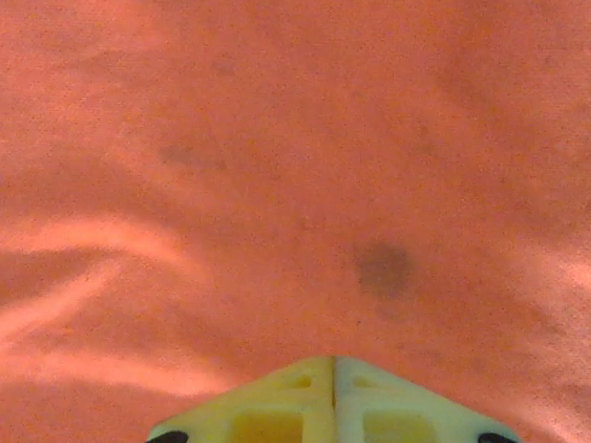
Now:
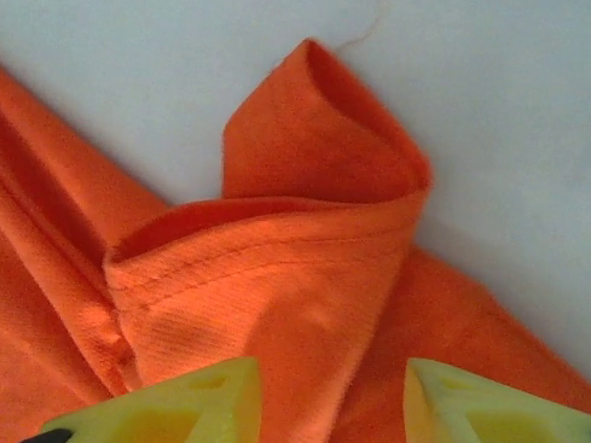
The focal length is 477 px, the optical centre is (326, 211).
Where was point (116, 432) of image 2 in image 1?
on the gripper
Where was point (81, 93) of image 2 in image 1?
out of view
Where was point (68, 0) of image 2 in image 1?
out of view
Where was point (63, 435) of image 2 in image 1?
on the gripper
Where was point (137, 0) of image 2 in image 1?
out of view
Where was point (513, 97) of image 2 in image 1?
out of view
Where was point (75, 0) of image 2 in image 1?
out of view
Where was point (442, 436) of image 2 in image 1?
on the gripper
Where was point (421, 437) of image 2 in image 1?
on the gripper
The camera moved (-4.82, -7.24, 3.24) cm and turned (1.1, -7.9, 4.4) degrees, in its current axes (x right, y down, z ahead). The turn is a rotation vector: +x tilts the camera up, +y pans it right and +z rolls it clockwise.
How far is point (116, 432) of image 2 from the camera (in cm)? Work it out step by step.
Same point in image 1: it moves with the camera, so can't triangulate
Depth by eye ≈ 6.5 cm
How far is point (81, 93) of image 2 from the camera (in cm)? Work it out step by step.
Same point in image 1: out of view, so can't triangulate
Depth by eye ≈ 15.5 cm
